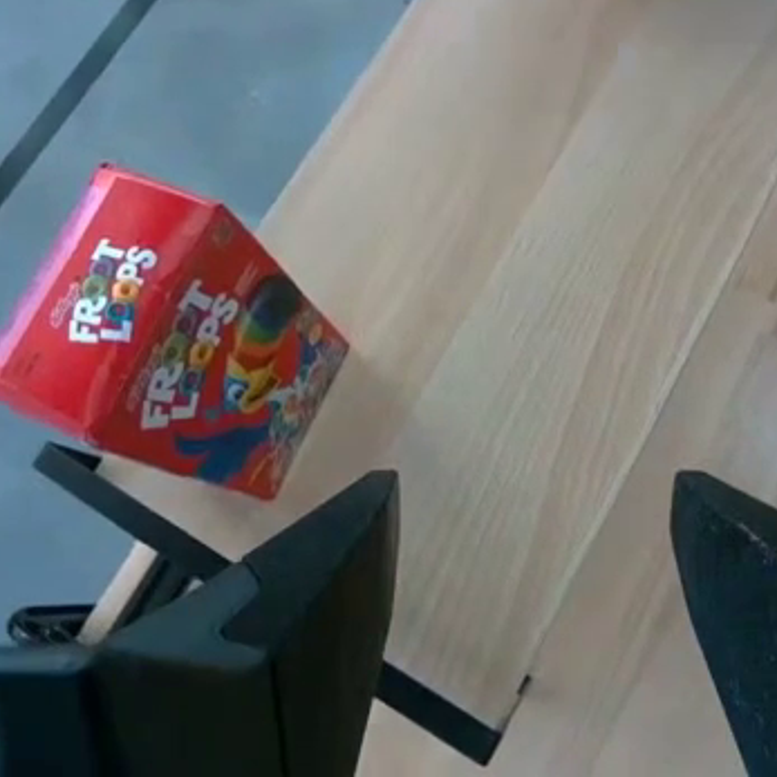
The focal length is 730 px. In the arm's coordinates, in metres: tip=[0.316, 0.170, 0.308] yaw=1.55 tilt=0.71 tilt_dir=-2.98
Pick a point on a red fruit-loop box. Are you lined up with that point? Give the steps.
Red fruit-loop box: pixel (166, 339)
Going straight down, the gripper lands at: (590, 608)
Error right in the image ~ -0.104 m
Error up in the image ~ 0.058 m
Image right, in the arm's axes = (cos(yaw), sin(yaw)) = (cos(1.55), sin(1.55)) = (0.021, 1.000)
Image up, in the arm's axes = (-sin(yaw), cos(yaw)) = (-1.000, 0.021)
Move = error right * image right + error up * image up = -0.104 * (0.021, 1.000) + 0.058 * (-1.000, 0.021) = (-0.060, -0.103) m
Target = tip + move = (0.316, 0.170) + (-0.060, -0.103) = (0.256, 0.067) m
Distance to move = sqrt((-0.060)**2 + (-0.103)**2) = 0.119 m
Lined up (within 0.02 m)? 0.119 >= 0.02, so no
